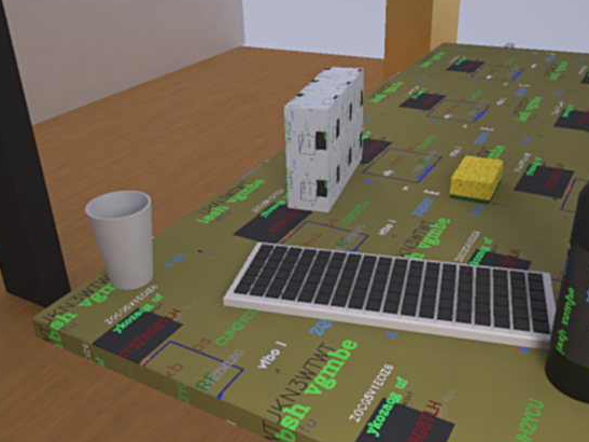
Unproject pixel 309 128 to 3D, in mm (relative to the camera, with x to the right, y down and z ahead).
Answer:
(20, -127, 882)

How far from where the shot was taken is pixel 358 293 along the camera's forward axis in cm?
72.2

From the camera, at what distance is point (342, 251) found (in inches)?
31.87

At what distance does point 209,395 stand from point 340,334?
15.7cm

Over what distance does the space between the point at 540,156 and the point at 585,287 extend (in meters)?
0.593

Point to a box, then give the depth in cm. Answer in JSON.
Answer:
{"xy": [323, 138], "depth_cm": 88.2}

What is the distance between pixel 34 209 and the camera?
7.234 feet

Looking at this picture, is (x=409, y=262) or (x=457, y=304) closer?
(x=457, y=304)

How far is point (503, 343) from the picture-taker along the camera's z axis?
0.662 meters

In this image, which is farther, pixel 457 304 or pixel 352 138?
pixel 352 138

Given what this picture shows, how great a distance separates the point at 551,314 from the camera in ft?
2.243

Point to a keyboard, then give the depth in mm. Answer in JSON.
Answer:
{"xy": [398, 293], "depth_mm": 723}

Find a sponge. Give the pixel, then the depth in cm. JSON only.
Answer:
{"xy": [476, 179], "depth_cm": 93.5}

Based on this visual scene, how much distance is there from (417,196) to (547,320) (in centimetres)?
34.2

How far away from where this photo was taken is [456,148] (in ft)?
3.730

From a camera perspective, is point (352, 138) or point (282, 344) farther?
point (352, 138)

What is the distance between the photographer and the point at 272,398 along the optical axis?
60.3cm

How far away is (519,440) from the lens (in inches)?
21.74

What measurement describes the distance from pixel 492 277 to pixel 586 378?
18.9 centimetres

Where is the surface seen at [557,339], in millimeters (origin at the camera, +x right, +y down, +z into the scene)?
(239, 108, 592)
